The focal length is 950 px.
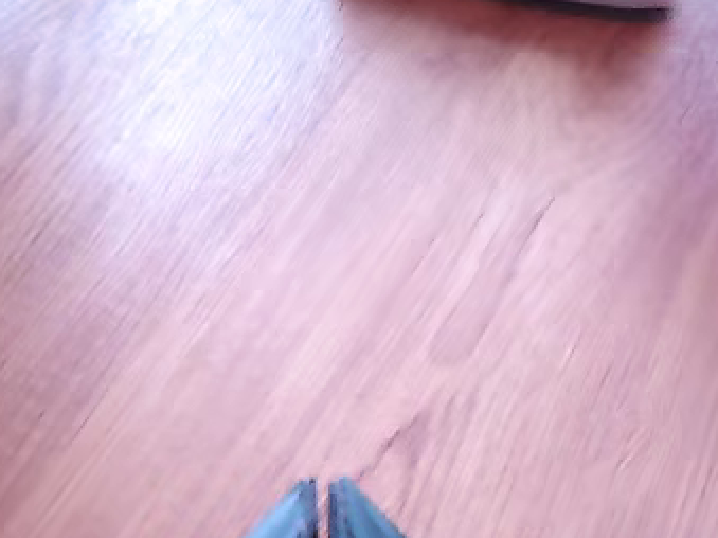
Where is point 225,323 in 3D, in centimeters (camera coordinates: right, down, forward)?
(-3.8, 1.6, 27.3)

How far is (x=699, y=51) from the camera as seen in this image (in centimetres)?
36.0

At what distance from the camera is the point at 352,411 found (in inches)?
10.12

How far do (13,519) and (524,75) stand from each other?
8.93 inches

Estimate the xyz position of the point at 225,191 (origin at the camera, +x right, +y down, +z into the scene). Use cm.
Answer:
(-4.3, -2.5, 30.7)

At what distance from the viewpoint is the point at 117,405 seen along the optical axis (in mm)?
255

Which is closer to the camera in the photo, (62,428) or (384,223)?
(62,428)

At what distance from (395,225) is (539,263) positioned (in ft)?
0.149

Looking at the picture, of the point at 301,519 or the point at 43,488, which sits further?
the point at 43,488

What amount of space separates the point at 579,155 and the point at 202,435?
0.159 meters

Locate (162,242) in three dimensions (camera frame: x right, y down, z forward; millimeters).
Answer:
(-61, -8, 292)

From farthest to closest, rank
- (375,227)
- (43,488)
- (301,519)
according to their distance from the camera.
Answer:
1. (375,227)
2. (43,488)
3. (301,519)

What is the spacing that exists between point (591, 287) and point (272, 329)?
9.7 centimetres

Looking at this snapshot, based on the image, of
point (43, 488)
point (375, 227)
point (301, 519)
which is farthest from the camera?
point (375, 227)

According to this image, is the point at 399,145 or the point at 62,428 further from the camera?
the point at 399,145

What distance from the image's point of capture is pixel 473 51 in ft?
1.166

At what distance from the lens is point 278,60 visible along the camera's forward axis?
0.349 m

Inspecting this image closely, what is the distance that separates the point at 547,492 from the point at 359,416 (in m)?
0.052

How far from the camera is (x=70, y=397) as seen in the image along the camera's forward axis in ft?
0.843

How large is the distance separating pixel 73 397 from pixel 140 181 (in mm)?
83

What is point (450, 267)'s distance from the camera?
0.293 m

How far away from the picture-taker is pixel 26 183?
30.6 centimetres

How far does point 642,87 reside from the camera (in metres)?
0.347
